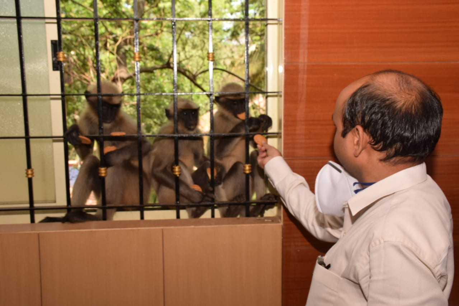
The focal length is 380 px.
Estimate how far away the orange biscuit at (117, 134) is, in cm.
259.8
